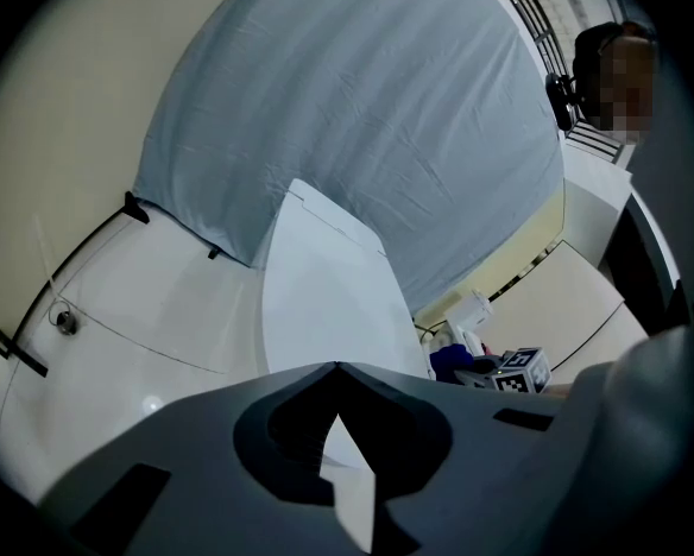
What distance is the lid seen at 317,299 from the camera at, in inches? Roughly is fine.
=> Close to 11 inches.
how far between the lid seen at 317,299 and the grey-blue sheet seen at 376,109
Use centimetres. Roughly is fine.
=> Roughly 69 centimetres.
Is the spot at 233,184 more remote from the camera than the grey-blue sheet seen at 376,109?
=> Yes.
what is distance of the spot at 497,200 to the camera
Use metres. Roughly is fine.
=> Approximately 0.79 metres.
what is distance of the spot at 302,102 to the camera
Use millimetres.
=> The depth is 450 millimetres.
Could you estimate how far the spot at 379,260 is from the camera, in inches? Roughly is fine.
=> 22 inches from the camera.
